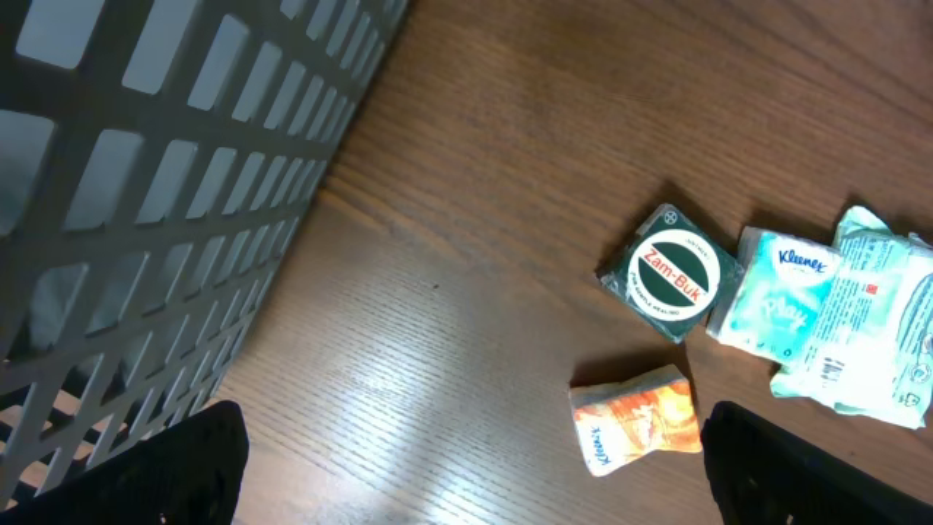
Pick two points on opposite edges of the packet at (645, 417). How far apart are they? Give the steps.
Actual span ≈ 7.3 cm
Edges: (577, 434), (693, 406)
Span in pixels = sqrt((693 - 577)^2 + (434 - 406)^2) = 119 px
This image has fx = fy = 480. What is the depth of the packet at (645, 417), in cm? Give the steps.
Distance = focal length * actual span / span in pixels = 480 * 7.3 / 119 = 29.4 cm
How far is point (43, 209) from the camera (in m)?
0.102
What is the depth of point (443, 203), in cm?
31.7
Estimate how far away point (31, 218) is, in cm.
10.0
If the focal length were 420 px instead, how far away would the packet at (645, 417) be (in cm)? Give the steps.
Distance = focal length * actual span / span in pixels = 420 * 7.3 / 119 = 25.8 cm
